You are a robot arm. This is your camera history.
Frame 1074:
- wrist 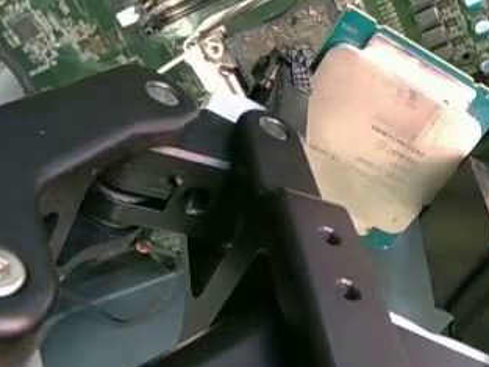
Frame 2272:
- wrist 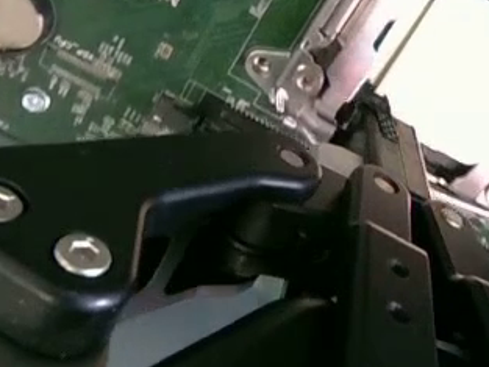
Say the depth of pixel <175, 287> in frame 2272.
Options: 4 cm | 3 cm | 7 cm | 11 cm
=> 11 cm
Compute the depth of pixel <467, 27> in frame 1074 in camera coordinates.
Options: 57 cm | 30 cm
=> 30 cm
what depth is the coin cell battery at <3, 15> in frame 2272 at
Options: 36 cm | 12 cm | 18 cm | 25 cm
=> 18 cm
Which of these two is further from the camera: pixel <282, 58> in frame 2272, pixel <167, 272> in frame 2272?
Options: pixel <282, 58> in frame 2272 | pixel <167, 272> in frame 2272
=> pixel <282, 58> in frame 2272
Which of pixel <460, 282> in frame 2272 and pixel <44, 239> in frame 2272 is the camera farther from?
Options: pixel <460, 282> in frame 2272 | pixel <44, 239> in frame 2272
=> pixel <460, 282> in frame 2272
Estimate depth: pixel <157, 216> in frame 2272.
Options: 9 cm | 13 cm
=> 9 cm
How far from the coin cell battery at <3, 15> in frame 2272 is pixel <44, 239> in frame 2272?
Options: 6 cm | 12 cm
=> 12 cm
